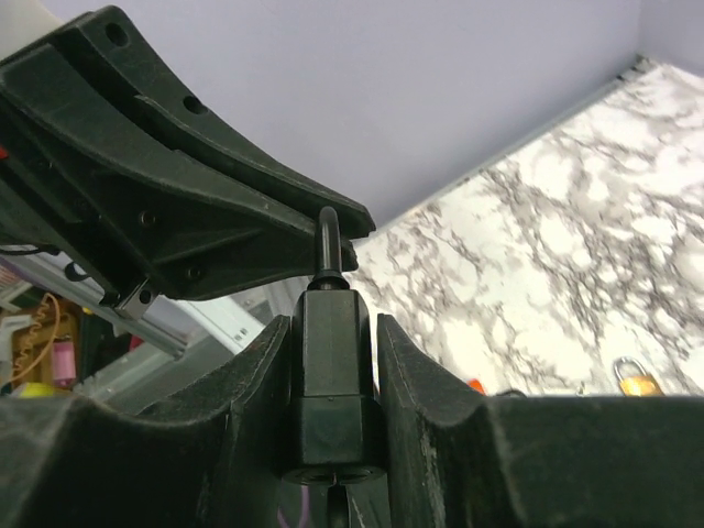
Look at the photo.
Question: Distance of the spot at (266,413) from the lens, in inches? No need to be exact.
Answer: Roughly 3 inches from the viewpoint.

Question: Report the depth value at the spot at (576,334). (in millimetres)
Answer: Somewhere near 562 millimetres.

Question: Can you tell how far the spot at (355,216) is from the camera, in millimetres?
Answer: Depth: 163 millimetres.

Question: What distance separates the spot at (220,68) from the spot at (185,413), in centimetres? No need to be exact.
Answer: They're about 59 centimetres apart.

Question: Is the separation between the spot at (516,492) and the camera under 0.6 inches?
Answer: no

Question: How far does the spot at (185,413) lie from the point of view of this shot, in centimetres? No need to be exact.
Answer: The camera is 7 centimetres from the spot at (185,413).

